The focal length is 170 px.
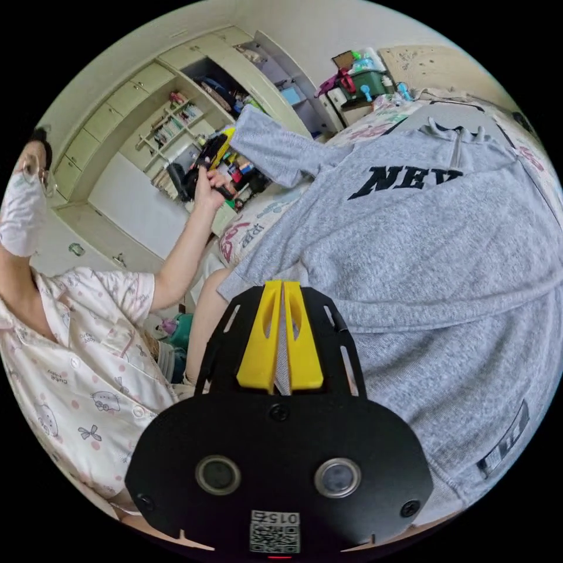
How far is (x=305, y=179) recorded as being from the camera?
62.9 cm

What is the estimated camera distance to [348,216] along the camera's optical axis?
0.33m

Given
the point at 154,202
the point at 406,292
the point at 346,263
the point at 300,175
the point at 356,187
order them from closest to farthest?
the point at 406,292, the point at 346,263, the point at 356,187, the point at 300,175, the point at 154,202

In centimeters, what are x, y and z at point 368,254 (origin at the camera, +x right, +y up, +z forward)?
(14.6, 5.2, 24.2)

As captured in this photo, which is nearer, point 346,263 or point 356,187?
point 346,263

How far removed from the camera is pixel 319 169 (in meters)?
0.53

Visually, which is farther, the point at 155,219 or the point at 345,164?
the point at 155,219

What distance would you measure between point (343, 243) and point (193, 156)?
3.29 metres

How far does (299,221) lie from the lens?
1.482 ft

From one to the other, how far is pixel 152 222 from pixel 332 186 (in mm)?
3767

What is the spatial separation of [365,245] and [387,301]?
0.344 feet

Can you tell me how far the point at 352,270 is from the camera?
25.0cm

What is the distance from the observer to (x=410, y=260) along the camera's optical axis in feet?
0.65

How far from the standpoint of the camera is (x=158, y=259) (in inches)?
120.00

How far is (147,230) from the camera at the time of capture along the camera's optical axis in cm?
275.1

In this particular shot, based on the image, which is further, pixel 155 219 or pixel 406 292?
pixel 155 219

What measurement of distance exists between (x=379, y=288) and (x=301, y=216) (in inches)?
13.06

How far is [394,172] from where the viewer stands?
0.30 meters

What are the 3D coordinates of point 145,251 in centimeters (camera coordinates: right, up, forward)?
(-276.3, 73.3, 274.4)

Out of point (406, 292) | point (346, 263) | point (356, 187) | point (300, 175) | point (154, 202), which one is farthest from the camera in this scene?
point (154, 202)

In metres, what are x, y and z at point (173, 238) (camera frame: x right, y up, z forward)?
(-2.304, 1.060, 3.134)

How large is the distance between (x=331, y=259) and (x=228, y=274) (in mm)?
335

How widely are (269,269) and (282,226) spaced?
16.8 centimetres
